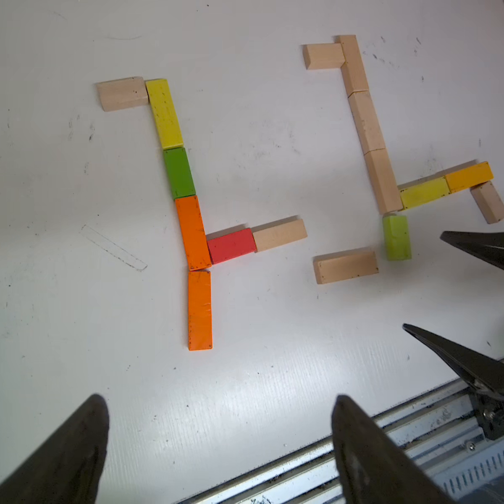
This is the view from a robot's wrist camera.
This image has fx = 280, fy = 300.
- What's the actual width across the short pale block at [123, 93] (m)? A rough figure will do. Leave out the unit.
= 0.04
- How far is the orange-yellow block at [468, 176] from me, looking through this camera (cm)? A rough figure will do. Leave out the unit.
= 44
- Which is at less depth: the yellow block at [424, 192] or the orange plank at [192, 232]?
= orange plank
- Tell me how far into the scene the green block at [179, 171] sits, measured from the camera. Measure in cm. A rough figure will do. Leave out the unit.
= 36
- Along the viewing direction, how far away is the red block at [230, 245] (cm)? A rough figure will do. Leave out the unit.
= 36
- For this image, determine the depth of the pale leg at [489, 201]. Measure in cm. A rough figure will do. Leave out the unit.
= 44
